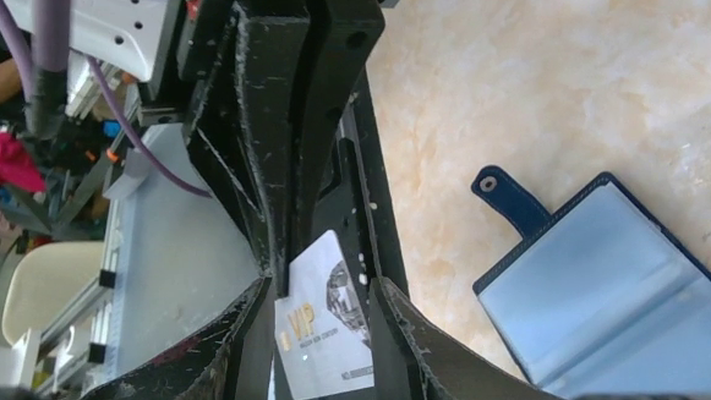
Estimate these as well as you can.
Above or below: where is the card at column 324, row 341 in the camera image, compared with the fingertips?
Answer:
below
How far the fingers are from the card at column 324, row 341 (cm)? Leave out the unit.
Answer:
6
